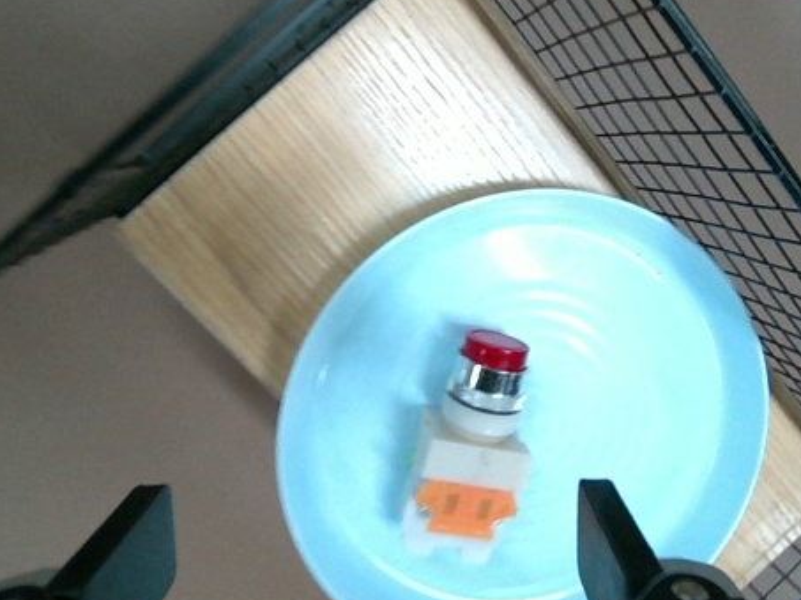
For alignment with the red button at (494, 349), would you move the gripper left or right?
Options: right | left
right
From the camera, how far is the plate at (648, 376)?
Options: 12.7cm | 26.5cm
26.5cm
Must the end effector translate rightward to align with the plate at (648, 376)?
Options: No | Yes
Yes
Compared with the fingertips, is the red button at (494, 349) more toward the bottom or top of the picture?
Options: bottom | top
top
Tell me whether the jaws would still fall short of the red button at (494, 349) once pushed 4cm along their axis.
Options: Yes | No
Yes
